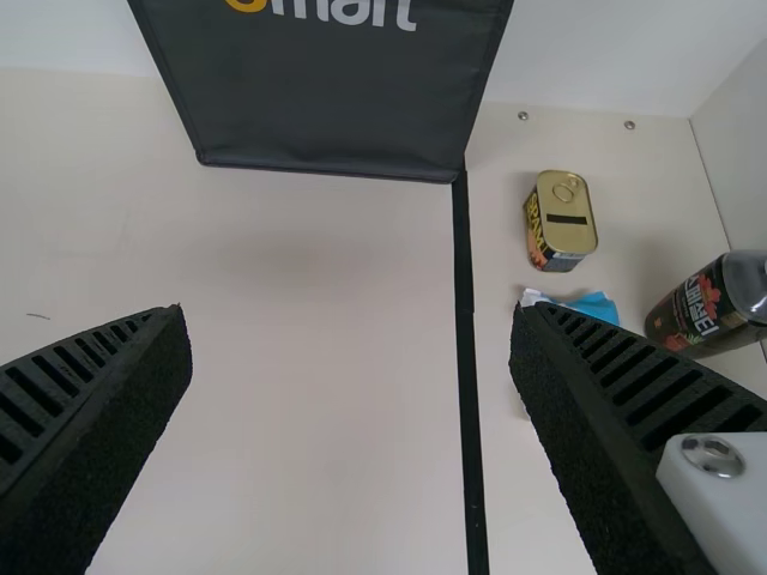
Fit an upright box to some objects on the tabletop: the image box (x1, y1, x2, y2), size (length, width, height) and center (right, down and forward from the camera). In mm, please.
yellow rectangular tin can: [524, 170, 598, 272], [105, 61, 46], [182, -67, 497] mm

